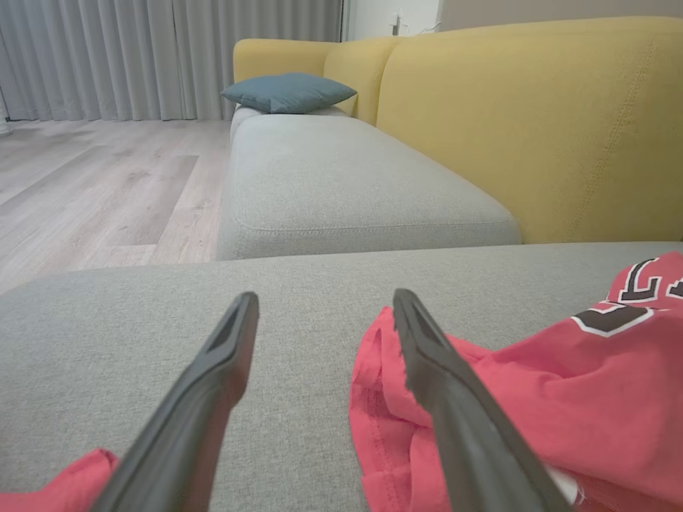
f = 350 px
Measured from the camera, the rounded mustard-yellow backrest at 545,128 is 0.67 m away.
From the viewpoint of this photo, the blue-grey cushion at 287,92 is 1.54 m away.
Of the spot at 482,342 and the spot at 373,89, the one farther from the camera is the spot at 373,89.
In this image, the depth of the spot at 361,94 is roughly 1.69 m.
